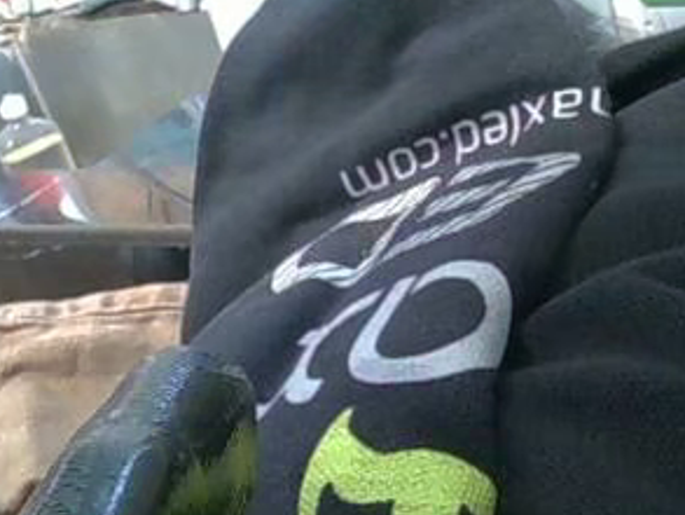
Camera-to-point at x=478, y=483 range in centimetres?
10.3 centimetres
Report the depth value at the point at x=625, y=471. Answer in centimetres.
9.9 centimetres
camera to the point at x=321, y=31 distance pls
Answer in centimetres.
21.4 centimetres
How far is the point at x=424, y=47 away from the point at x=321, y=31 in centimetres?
3.0 centimetres
